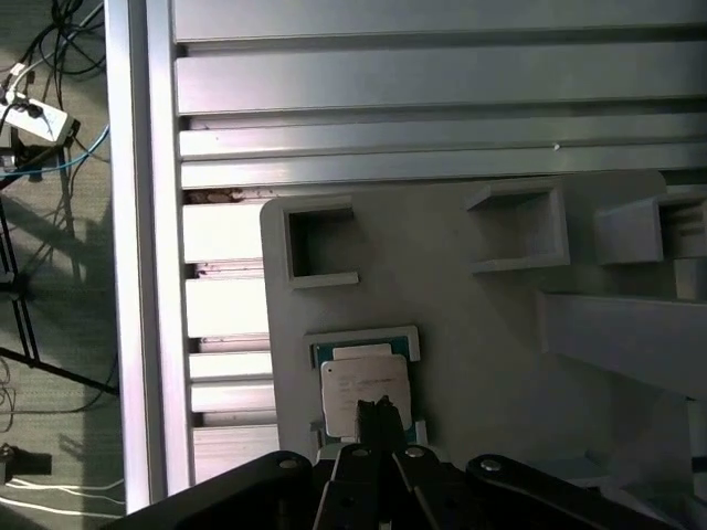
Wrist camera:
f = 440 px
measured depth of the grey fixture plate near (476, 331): 23cm
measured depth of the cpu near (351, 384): 21cm
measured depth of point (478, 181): 23cm
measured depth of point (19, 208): 107cm
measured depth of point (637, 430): 23cm
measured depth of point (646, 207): 20cm
